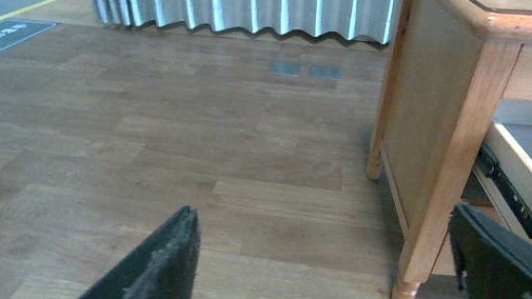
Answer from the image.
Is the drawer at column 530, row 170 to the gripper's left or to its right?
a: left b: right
b
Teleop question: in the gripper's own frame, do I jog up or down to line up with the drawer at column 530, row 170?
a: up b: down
b
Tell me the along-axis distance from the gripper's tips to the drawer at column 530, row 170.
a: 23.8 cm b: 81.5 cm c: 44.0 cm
a
